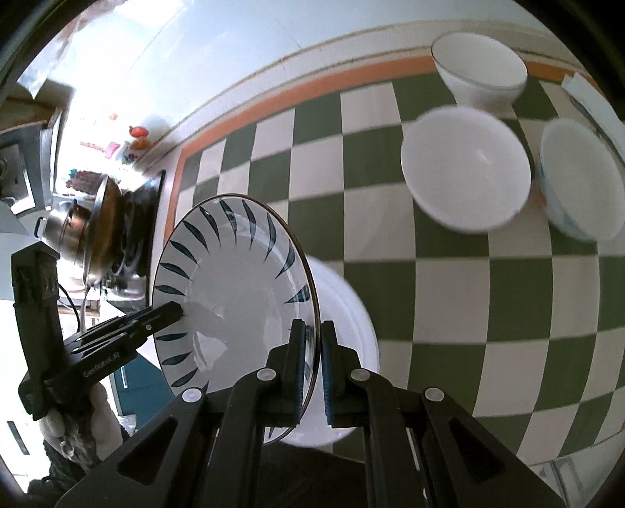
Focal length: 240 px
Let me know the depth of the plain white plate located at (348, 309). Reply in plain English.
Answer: Maybe 7.9 inches.
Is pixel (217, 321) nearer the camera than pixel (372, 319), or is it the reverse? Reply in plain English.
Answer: I'd say pixel (217, 321).
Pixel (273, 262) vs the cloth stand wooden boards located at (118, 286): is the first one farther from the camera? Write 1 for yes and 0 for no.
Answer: I can't tell, because I don't see any cloth stand wooden boards.
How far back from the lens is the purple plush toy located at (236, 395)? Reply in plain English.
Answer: I'd need a view that shows the purple plush toy, and this one doesn't.
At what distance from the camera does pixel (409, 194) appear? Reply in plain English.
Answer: 9.0 inches from the camera.
